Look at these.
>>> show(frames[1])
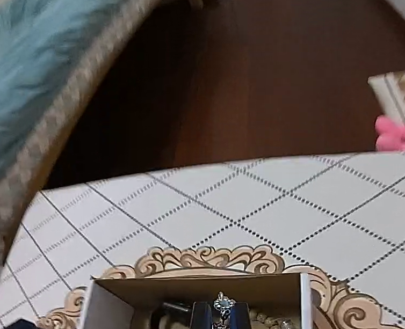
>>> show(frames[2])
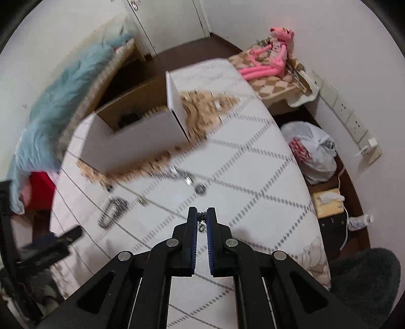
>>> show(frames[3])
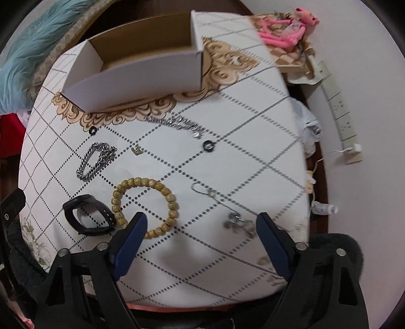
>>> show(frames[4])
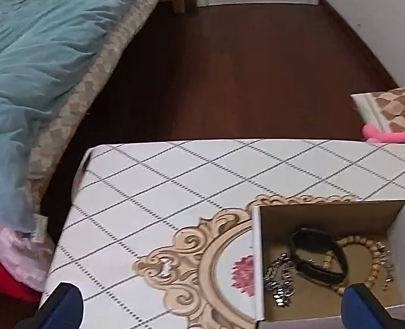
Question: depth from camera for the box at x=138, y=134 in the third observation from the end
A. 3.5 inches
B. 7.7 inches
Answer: B.

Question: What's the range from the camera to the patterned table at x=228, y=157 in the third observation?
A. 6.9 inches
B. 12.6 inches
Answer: A.

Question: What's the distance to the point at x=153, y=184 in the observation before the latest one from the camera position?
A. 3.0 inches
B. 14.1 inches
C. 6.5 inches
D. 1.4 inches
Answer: C.

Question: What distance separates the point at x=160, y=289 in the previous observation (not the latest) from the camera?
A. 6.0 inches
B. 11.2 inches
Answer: A.

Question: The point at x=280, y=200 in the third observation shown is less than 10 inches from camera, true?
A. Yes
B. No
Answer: A.

